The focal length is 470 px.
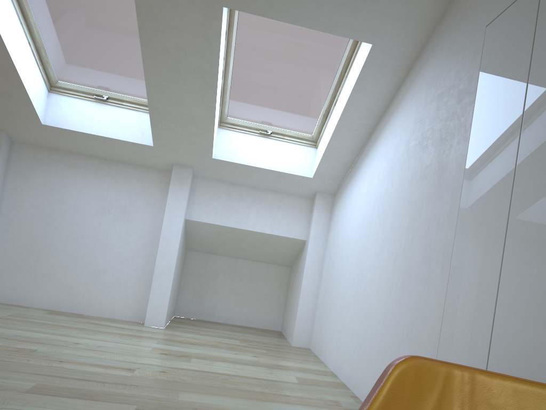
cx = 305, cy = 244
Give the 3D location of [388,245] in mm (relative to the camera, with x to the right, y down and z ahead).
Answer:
(584, 7, 3340)

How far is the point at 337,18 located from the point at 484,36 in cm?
109

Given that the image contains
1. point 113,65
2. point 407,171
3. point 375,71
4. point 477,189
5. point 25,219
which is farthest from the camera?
point 25,219

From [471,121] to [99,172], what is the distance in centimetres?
398

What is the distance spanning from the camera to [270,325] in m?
6.12

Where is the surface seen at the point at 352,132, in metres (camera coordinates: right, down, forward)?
(0.42, -1.00, 4.25)

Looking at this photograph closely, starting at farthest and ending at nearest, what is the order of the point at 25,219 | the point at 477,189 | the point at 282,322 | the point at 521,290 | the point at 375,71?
the point at 282,322 > the point at 25,219 > the point at 375,71 > the point at 477,189 > the point at 521,290

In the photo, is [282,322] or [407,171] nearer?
[407,171]

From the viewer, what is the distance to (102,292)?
4993 mm

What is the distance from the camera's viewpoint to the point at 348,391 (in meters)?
3.53

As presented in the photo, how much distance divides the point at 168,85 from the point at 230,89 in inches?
27.3

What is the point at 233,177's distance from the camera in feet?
16.9

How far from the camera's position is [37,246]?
193 inches

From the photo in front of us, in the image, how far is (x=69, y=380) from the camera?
2.70m

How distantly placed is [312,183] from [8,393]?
3.45 meters

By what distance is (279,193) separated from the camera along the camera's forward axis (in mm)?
5332

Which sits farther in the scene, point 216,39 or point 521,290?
point 216,39

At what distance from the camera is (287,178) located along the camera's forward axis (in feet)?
16.6

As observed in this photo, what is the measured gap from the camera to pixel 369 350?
3.35m

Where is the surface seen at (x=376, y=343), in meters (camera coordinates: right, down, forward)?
(0.48, 0.68, 3.24)

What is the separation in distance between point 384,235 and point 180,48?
2060 mm

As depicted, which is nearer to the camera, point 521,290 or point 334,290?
point 521,290

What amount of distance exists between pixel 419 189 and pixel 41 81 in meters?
3.67
